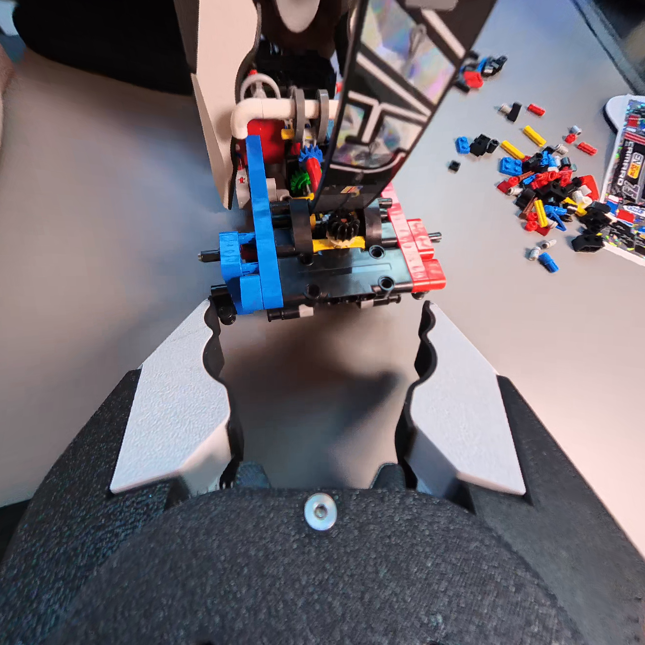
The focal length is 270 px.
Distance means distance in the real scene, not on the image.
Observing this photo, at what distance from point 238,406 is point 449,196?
21.6 centimetres

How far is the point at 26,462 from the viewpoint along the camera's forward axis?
131 millimetres

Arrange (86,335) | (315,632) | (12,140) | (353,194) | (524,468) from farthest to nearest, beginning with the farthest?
1. (12,140)
2. (86,335)
3. (353,194)
4. (524,468)
5. (315,632)

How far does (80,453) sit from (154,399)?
18mm

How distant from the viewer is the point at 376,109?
0.250 ft

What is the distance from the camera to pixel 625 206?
0.223 metres

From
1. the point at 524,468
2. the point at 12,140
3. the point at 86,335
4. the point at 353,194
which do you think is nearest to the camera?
the point at 524,468

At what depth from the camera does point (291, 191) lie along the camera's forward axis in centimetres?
15.0

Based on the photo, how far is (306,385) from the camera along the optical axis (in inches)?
6.09

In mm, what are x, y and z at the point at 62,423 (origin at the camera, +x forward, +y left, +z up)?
(138, 132, -52)

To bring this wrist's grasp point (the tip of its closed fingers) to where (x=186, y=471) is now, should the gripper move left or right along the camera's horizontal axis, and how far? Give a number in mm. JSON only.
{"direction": "left", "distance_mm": 30}

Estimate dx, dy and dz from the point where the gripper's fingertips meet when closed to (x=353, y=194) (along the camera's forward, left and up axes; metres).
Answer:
(-0.045, -0.012, 0.036)

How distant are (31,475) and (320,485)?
0.139 m

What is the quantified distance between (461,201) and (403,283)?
14.2 centimetres

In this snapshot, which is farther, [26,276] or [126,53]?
[126,53]

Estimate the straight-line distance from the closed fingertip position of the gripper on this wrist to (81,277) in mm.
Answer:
148

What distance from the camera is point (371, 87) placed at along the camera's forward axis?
0.072 m

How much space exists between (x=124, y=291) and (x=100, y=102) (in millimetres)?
173

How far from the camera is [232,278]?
116 millimetres

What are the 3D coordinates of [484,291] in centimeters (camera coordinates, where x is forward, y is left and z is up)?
(18.6, -11.2, 2.2)

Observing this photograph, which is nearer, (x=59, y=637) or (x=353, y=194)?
(x=59, y=637)

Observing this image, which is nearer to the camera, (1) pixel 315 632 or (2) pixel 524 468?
(1) pixel 315 632

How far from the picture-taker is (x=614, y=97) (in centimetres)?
27.0

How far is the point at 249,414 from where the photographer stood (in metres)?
0.147

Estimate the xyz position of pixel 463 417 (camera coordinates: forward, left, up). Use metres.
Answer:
(0.072, -0.037, -0.025)

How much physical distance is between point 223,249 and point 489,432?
0.113 m

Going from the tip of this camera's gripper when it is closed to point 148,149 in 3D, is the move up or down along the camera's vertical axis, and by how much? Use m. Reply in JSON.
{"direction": "up", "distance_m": 0.115}
